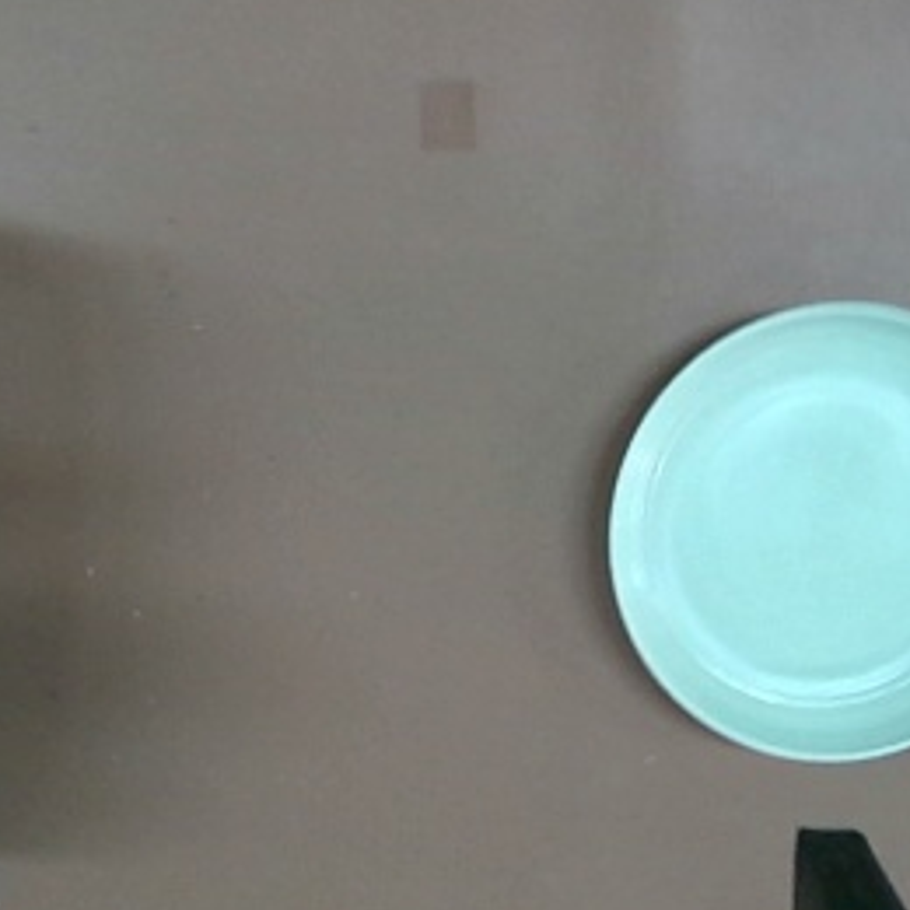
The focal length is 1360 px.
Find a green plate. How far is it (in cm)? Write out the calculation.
Position in the image: (838, 523)
Edge pixels: (838, 306), (838, 757)
Size in pixels = 757 - 306 = 451 px
Actual size ≈ 19.7 cm
Depth = focal length × actual size / size in pixels = 1360 × 19.7 / 451 = 59.4 cm
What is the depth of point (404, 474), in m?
0.593
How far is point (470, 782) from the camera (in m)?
0.602
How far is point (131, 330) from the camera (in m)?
0.584
